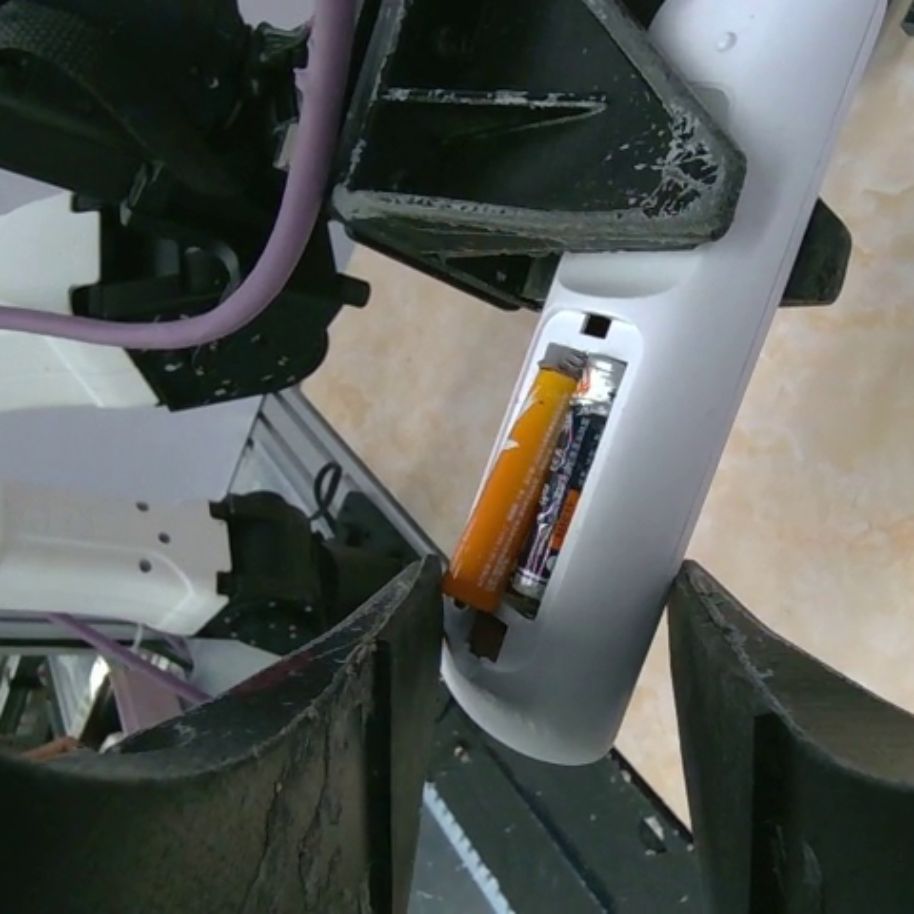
gap fingertips the orange battery (cm) = 1.7
